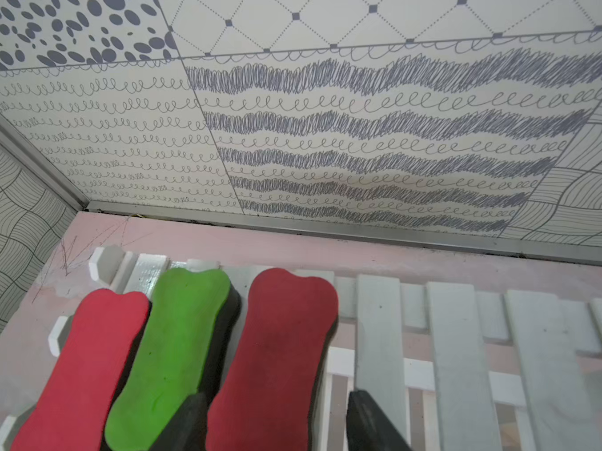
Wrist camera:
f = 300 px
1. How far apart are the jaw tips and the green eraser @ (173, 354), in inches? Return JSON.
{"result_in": 1.9}
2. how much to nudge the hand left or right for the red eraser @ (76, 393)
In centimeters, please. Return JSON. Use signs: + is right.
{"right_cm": -8.0}
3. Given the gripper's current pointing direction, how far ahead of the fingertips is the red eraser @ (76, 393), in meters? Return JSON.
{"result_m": 0.018}
